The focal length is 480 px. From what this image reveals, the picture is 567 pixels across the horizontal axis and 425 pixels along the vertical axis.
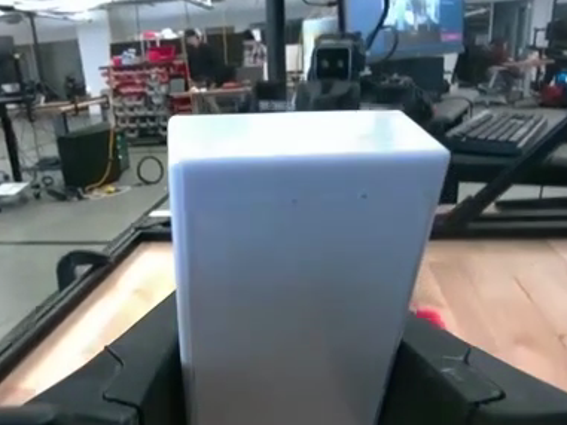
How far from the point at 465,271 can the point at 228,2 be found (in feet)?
16.698

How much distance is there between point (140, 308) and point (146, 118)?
4.962 metres

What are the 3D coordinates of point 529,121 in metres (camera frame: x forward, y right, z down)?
(1.210, 0.576, -0.216)

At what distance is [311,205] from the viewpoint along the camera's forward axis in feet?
0.205

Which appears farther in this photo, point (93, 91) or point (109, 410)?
point (93, 91)

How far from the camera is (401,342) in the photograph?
0.266ft

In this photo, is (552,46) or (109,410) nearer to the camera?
(109,410)

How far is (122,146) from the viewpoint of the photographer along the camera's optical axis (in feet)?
16.015

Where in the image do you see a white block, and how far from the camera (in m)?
[308,277], 0.069 m

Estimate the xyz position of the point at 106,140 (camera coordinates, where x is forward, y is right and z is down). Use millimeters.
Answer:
(4635, -1766, -717)

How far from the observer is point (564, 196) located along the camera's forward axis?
917 millimetres

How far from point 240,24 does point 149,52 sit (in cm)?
102.0

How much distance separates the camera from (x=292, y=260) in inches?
2.63

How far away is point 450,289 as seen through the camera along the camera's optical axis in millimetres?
606

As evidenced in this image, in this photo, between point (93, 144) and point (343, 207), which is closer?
point (343, 207)

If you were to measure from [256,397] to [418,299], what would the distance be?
21.04 inches

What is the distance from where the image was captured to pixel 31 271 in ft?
9.322

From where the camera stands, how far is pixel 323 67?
0.599 metres
